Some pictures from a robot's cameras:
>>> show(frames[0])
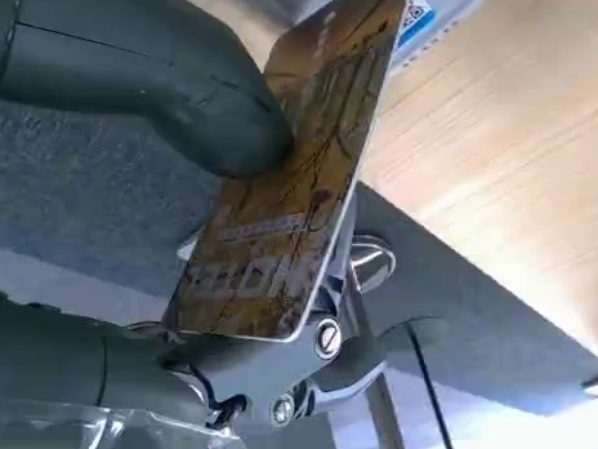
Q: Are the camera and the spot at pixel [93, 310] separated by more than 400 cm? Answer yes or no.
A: no
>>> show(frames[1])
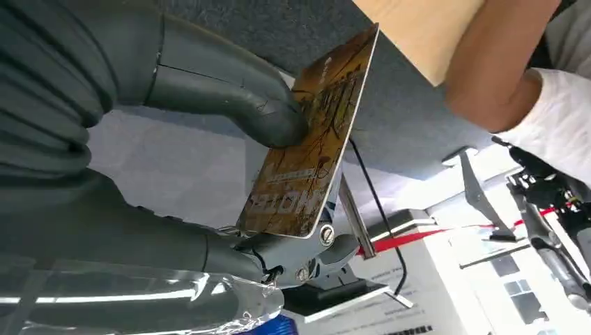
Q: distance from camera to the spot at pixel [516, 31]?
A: Estimated at 37.6 cm.
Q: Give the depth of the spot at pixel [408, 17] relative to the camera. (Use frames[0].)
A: 16.3 cm or so.
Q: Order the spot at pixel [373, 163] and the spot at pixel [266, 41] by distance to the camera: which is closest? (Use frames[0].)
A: The nearer one is the spot at pixel [266, 41].
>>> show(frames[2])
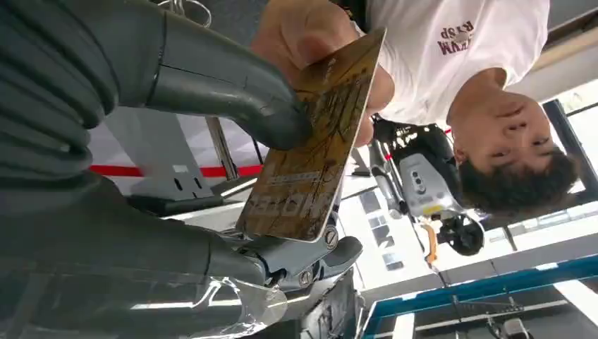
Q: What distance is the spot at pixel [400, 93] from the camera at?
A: Close to 70.2 cm.
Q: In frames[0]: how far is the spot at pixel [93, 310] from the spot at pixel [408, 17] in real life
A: I get 179.5 cm.
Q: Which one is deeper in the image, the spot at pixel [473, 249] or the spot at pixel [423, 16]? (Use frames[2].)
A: The spot at pixel [473, 249] lies farther out.
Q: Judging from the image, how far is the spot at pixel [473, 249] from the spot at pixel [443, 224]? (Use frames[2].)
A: It's about 19.9 cm.
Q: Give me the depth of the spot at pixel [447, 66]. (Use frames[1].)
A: I'd estimate 48.0 cm.
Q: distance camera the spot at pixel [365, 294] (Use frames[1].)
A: Its depth is about 104.3 cm.
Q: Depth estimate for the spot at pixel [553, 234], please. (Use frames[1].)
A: 152.1 cm, roughly.
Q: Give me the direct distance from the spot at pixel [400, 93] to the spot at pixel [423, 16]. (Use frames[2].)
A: 17.3 cm
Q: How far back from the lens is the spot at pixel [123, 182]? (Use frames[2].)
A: 99.6 cm, roughly.
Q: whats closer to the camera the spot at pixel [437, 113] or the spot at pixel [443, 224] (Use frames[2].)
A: the spot at pixel [437, 113]
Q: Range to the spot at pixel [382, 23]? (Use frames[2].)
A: It's 70.3 cm away.
